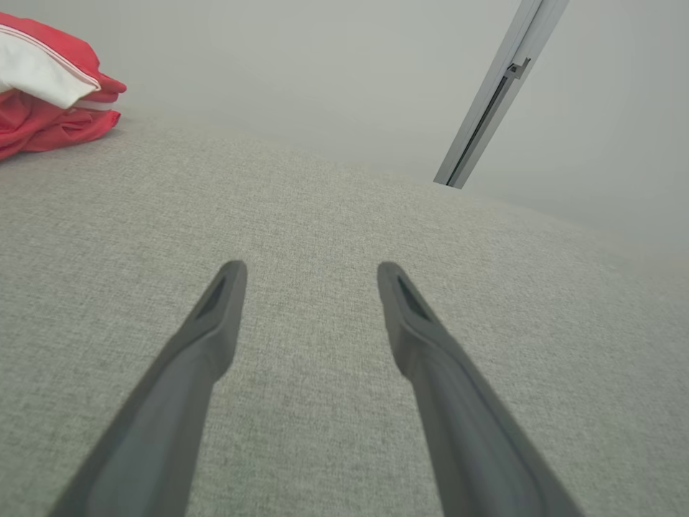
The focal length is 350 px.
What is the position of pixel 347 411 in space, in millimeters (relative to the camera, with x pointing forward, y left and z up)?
(161, -1, -69)

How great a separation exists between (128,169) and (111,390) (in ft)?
0.597

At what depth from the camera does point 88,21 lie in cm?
56.4

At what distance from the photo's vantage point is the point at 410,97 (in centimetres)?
63.5

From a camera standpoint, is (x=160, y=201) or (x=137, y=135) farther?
(x=137, y=135)

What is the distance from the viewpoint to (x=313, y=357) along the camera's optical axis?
0.577 feet

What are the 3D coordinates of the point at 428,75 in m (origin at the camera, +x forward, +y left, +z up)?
(0.612, -0.146, 0.319)

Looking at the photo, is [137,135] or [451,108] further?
[451,108]

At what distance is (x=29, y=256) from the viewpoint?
172 mm

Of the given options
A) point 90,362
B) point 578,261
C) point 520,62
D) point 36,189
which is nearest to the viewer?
point 90,362

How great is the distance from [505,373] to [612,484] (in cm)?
6.7

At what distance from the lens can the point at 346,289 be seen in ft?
0.711

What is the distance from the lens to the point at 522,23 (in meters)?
0.561

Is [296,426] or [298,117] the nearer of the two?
[296,426]

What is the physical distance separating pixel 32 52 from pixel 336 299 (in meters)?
0.270

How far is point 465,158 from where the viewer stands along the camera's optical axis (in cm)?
71.3

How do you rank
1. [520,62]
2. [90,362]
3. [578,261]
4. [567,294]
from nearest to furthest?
[90,362], [567,294], [578,261], [520,62]

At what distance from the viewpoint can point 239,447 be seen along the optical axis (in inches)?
5.44

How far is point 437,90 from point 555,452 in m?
0.601

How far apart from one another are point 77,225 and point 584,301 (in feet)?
1.182

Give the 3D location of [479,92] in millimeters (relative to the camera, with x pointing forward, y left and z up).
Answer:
(628, -240, 294)

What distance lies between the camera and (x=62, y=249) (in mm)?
181

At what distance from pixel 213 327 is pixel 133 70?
2.432ft
